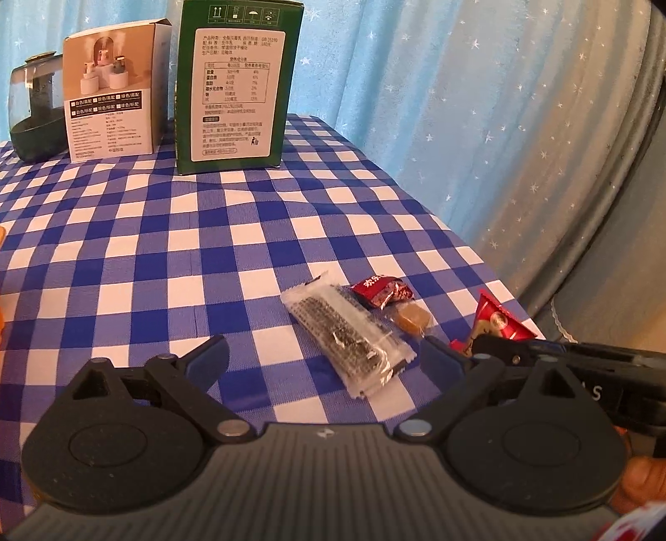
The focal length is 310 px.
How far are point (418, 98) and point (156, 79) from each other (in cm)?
54.3

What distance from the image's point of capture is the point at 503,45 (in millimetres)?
493

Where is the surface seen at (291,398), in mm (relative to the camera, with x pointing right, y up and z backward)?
(-19, -78, -168)

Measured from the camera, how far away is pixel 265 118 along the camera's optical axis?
319mm

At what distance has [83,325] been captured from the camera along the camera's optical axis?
0.163 meters

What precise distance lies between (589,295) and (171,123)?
123.4 cm

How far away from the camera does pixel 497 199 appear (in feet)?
2.884

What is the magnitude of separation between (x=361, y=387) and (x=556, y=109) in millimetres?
970

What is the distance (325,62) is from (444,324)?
54.3 cm

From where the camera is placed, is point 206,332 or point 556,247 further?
point 556,247

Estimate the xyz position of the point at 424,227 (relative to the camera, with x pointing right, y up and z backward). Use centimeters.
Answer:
(10.8, 4.0, -32.6)

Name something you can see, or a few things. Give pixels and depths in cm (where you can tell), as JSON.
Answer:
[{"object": "small brown candy", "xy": [411, 318], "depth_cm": 21.4}, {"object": "clear-wrapped snack bar", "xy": [347, 337]}, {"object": "dark red candy", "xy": [380, 287], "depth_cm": 23.2}]

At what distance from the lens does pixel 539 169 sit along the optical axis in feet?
2.559

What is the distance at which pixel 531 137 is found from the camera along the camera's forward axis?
71.3 cm

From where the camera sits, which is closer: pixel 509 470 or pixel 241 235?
pixel 509 470

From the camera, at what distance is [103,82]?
26.5cm

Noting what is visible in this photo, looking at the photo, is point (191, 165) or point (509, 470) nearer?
point (509, 470)

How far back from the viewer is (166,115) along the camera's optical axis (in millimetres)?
411
